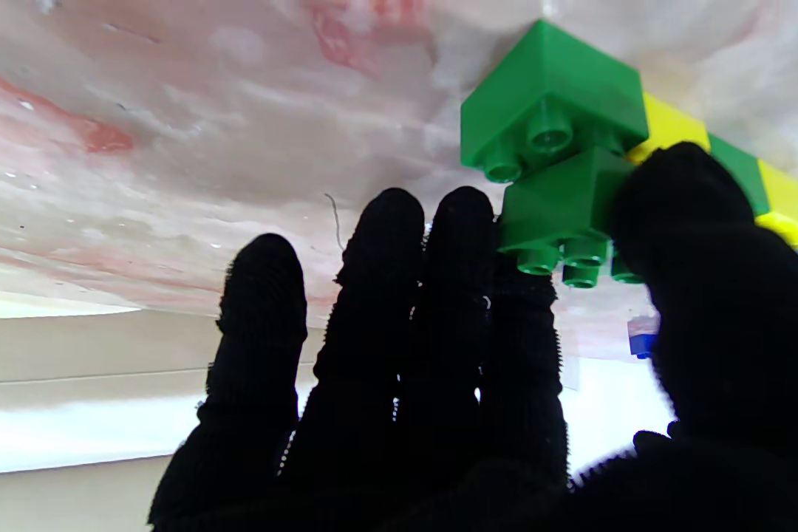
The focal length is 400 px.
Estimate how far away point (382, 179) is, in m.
0.152
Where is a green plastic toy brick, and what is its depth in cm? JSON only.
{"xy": [555, 104], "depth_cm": 8.3}
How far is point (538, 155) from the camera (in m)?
0.095
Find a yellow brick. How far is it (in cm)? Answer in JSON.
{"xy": [673, 126], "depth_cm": 10.5}
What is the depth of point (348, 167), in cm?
14.5
